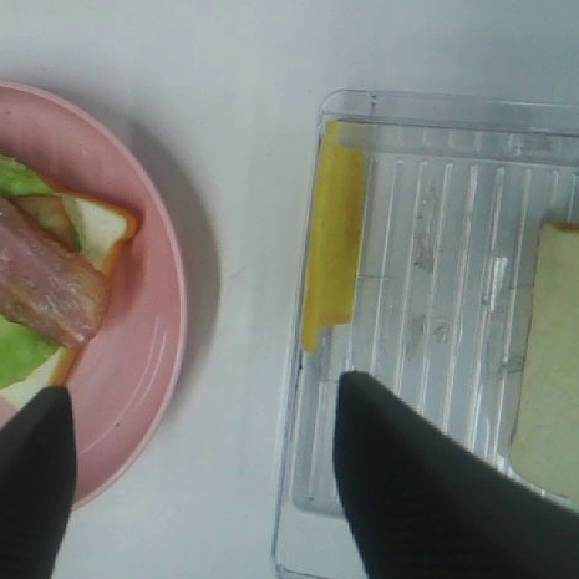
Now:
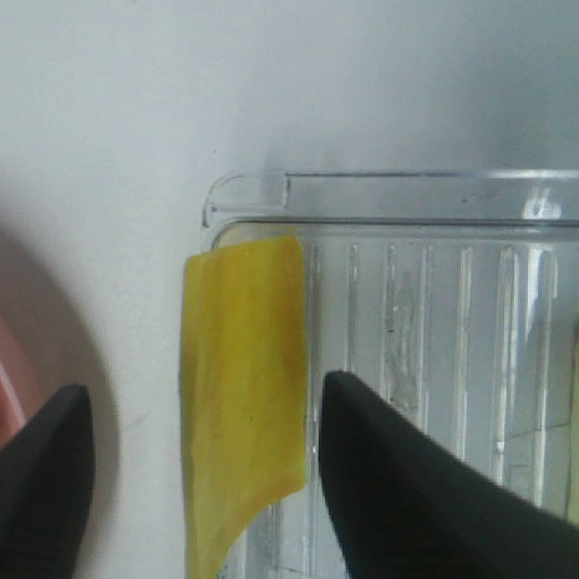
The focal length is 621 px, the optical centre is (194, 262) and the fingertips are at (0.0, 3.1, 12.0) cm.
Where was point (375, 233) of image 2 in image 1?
[416, 150]
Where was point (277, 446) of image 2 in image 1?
[336, 289]
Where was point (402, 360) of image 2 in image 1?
[426, 238]
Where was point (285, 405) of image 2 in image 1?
[344, 263]
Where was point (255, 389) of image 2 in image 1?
[328, 247]
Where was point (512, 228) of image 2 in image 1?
[506, 151]
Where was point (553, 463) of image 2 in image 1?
[520, 312]
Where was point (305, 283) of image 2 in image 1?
[365, 181]
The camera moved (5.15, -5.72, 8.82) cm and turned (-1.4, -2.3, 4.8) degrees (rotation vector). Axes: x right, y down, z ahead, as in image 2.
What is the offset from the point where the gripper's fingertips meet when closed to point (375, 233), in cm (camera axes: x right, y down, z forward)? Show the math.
Match in image 1: (416, 150)
Lens distortion: small
With the camera's turn undone = (416, 150) rotated by (1.4, 2.3, -4.8) degrees = (435, 113)
Disparity in y = 113 − 233 = -120 px
Pixels from centre = 113 − 262 = -149 px
Depth = (focal length × move down − pixels from centre × move ahead) ÷ disparity = (621 × (-5.72) − (-149) × 8.82) ÷ (-120) = (-3552.12 − (-1314.18)) ÷ (-120) = -2237.94 ÷ (-120) = 18.6 cm
Right of the camera = (x − centre x) × depth ÷ focal length = (375 − 194) × 18.6 ÷ 621 = 5.4 cm
Down from the camera = (y − centre y) × depth ÷ focal length = (233 − 262) × 18.6 ÷ 621 = -0.9 cm
From the fingertips = (right, down, depth) − fingertips = (5.4, -0.9, 18.6) − (0.0, 3.1, 12.0) = (5.4, -4.0, 6.6) cm
Would closing now pinch that exact spot? no
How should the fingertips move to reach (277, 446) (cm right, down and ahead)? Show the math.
Match in image 1: (336, 289)
Lens distortion: small
With the camera's turn undone = (336, 289) rotated by (1.4, 2.3, -4.8) degrees = (364, 261)
Disparity in y = 261 − 446 = -185 px
Pixels from centre = 261 − 262 = -1 px
Depth = (focal length × move down − pixels from centre × move ahead) ÷ disparity = (621 × (-5.72) − (-1) × 8.82) ÷ (-185) = (-3552.12 − (-8.82)) ÷ (-185) = -3543.3 ÷ (-185) = 19.2 cm
Right of the camera = (x − centre x) × depth ÷ focal length = (277 − 194) × 19.2 ÷ 621 = 2.6 cm
Down from the camera = (y − centre y) × depth ÷ focal length = (446 − 262) × 19.2 ÷ 621 = 5.7 cm
From the fingertips = (right, down, depth) − fingertips = (2.6, 5.7, 19.2) − (0.0, 3.1, 12.0) = (2.6, 2.6, 7.2) cm
Would closing now pinch that exact spot? no
